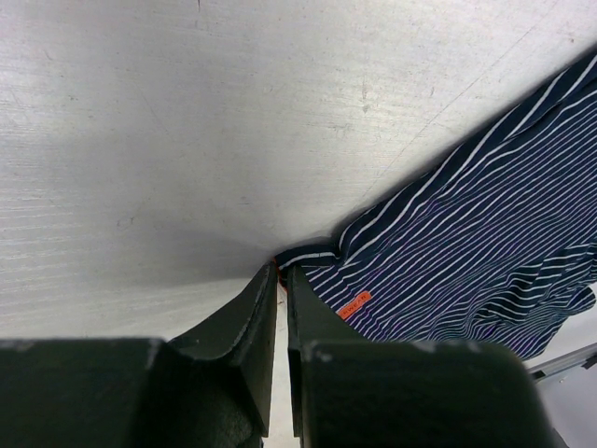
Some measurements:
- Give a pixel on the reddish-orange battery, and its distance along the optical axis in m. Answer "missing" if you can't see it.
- missing
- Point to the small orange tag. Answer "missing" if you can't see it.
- (354, 304)
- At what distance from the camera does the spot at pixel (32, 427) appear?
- Roughly 0.029 m
